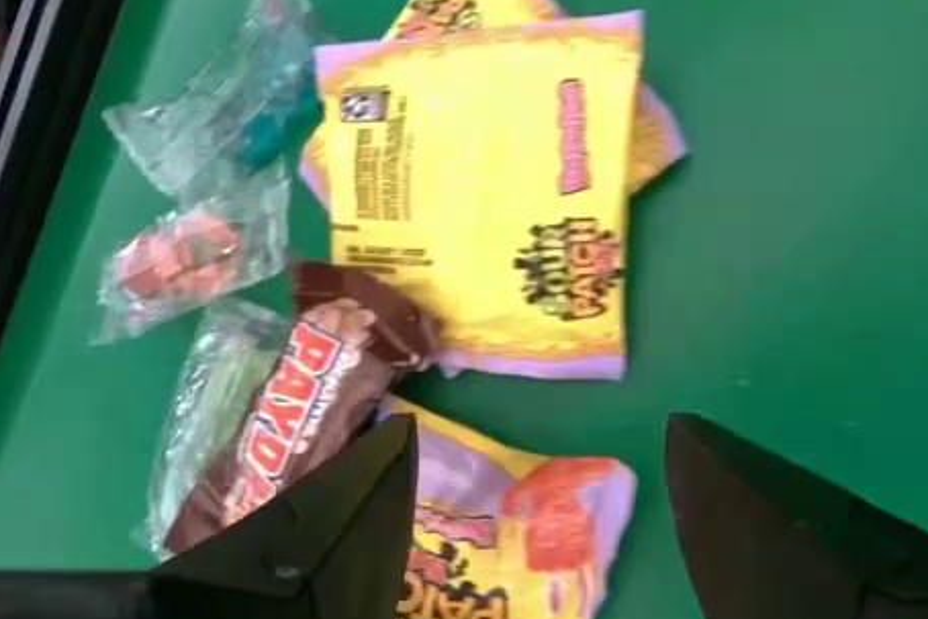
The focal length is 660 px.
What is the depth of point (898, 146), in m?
0.139
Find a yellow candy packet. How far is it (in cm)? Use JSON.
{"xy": [507, 3], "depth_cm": 16.4}
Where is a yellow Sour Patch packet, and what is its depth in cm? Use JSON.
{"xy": [481, 117], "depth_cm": 15.7}
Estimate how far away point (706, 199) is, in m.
0.154
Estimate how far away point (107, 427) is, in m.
0.225
